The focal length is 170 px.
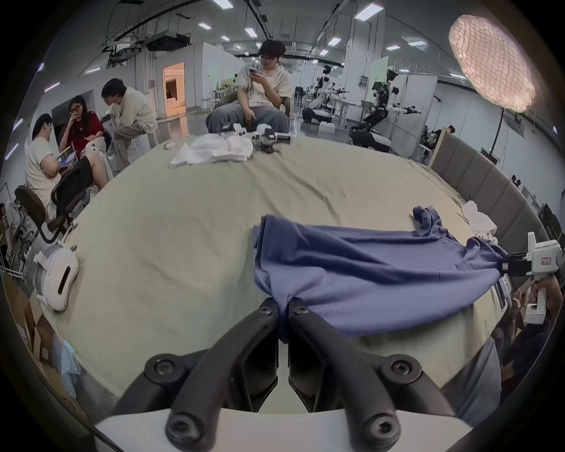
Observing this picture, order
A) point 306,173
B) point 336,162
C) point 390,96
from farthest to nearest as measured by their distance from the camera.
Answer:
point 390,96, point 336,162, point 306,173

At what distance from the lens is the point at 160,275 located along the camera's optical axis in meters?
0.242

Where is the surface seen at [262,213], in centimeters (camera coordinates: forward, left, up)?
(38.0, 4.6, 3.0)

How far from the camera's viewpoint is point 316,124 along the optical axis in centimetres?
338.1

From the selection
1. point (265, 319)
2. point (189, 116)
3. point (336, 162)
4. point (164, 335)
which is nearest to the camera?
point (265, 319)

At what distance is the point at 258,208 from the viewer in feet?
1.285

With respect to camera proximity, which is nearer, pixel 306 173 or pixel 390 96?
pixel 306 173

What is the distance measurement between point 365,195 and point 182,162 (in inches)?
26.63

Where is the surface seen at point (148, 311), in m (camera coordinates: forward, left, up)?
(0.192, 0.222, -0.140)

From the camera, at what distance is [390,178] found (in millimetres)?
627

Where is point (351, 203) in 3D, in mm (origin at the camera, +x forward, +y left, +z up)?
(447, -195, 66)

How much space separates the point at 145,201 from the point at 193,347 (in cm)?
42.7

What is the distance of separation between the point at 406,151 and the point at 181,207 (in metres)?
3.409

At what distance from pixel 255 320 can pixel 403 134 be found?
369.2 cm

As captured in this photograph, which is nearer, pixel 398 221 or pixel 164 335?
pixel 164 335

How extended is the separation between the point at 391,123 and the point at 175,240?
4.132 meters

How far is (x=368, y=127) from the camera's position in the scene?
215.9 centimetres

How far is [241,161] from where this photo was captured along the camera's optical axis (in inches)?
22.59

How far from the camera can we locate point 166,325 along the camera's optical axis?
0.185 metres

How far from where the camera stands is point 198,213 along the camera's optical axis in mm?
363

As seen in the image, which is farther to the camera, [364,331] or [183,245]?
[183,245]

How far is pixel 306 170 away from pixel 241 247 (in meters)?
0.379

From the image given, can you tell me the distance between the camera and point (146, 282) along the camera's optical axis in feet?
0.744
